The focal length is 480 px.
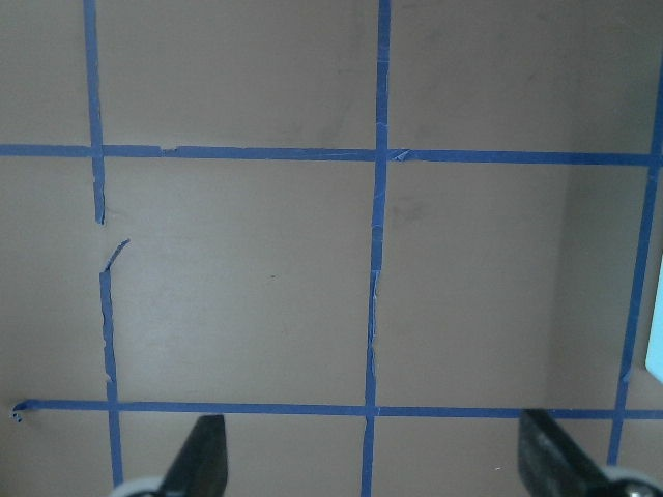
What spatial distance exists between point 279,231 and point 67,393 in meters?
0.261

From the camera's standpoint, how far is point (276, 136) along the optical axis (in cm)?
41.2

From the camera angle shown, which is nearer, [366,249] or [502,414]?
[366,249]

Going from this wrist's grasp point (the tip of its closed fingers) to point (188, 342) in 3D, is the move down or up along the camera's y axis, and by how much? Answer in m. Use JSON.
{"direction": "down", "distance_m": 0.031}

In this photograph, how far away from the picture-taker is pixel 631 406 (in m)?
0.458

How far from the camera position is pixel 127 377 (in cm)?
45.5

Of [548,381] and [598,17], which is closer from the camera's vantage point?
[598,17]

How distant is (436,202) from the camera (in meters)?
0.422

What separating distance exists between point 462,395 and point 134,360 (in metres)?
0.313

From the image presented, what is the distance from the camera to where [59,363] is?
0.453 metres

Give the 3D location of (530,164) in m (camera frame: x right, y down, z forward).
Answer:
(0.168, -0.071, 0.416)

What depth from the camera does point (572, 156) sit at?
414 millimetres

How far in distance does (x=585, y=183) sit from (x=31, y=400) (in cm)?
55.4

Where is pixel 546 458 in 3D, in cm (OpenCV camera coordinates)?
(5.5, 5.6, 12.6)

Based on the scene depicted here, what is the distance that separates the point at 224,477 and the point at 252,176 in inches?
12.09

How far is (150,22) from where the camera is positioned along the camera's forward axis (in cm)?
39.5

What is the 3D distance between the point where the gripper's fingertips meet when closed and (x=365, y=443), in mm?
336

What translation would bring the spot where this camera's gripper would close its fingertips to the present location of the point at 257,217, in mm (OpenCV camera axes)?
(-82, -84, 266)

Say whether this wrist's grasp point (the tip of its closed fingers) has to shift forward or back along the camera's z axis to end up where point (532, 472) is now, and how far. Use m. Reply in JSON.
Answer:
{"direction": "back", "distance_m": 0.025}

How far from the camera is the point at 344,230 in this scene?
0.427 meters

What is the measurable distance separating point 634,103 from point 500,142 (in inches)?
4.60

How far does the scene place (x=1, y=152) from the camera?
416 millimetres

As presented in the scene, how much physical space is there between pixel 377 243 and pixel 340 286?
0.052m

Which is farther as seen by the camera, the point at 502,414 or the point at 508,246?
the point at 502,414

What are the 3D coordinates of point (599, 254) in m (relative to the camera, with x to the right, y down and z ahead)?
(0.235, 0.008, 0.431)
